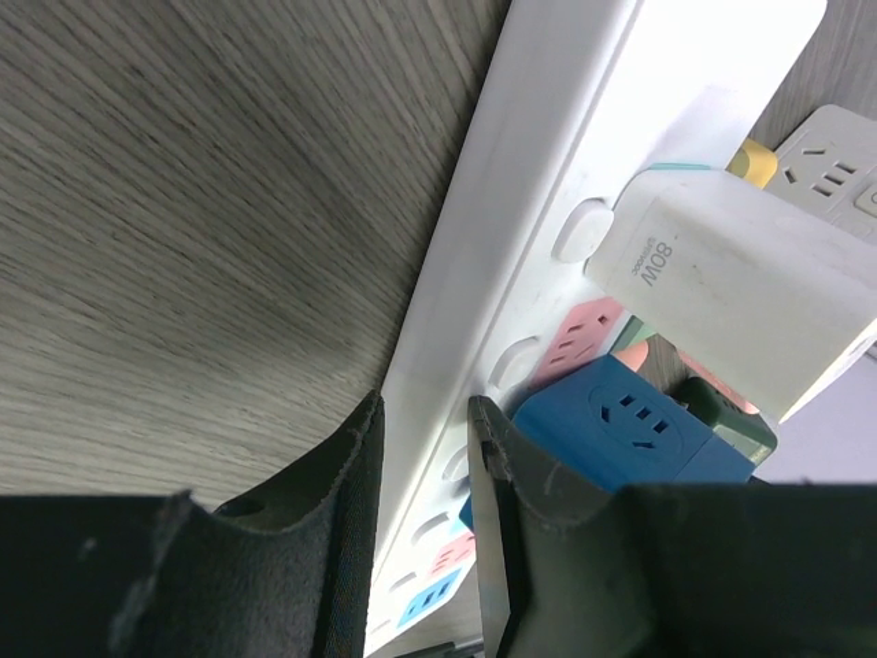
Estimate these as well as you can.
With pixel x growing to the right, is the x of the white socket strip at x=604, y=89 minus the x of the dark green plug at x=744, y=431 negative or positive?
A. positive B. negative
B
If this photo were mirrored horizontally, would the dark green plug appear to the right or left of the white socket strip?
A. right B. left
B
